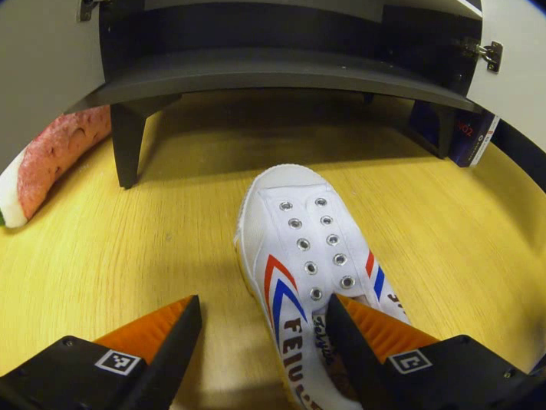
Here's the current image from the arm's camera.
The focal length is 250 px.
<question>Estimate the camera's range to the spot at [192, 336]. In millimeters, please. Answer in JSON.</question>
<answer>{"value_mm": 118}</answer>
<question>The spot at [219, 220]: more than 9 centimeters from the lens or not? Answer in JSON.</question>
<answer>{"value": true}</answer>
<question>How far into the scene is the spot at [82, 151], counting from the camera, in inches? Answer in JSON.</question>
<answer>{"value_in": 9.7}</answer>
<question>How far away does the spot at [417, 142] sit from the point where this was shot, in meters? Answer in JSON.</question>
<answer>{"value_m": 0.348}</answer>
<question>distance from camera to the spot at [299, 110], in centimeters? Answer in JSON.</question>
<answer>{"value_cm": 38.3}</answer>
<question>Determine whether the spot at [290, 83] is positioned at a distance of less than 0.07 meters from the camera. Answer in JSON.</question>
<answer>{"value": false}</answer>
